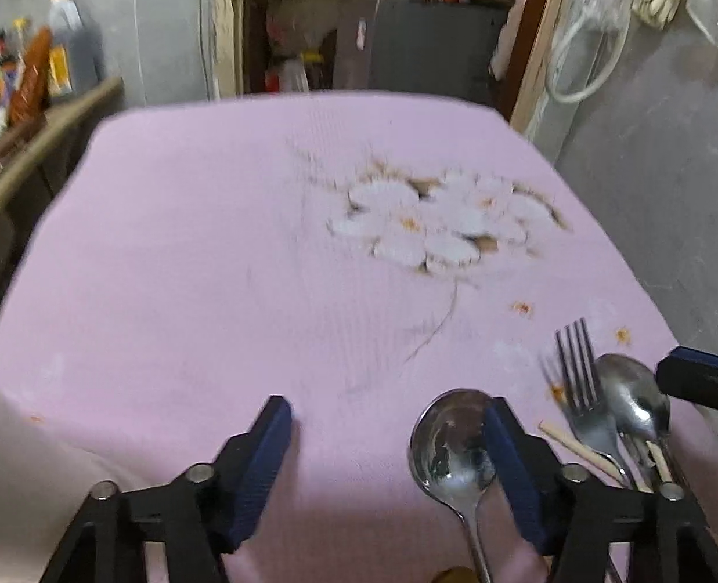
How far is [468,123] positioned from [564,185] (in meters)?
0.127

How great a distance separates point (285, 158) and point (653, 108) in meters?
0.742

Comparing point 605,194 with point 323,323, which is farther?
point 605,194

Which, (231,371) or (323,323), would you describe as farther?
(323,323)

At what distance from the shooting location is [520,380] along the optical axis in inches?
6.04

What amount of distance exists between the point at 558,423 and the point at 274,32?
194.2cm

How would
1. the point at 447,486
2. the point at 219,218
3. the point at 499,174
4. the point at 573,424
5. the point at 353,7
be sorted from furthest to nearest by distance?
1. the point at 353,7
2. the point at 499,174
3. the point at 219,218
4. the point at 573,424
5. the point at 447,486

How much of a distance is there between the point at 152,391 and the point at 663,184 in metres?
0.833

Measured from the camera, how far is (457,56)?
3.097 feet

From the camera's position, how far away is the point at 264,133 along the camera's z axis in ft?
0.983

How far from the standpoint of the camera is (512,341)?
0.168 meters

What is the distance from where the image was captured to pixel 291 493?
117mm

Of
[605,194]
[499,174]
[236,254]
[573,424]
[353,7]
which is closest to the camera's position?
[573,424]

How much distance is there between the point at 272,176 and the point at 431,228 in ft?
0.407

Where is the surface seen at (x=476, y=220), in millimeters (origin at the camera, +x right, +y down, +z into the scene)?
(83, -52, 242)

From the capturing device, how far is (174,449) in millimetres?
124

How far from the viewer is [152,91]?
0.569m

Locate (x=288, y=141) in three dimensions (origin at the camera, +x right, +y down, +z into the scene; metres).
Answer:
(-0.064, -0.133, 0.294)

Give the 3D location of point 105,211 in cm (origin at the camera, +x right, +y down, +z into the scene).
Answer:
(-19.5, -6.3, 21.8)

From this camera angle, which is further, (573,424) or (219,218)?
(219,218)

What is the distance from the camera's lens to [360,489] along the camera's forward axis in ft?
0.392

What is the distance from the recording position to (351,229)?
8.75 inches

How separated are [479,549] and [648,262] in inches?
29.48
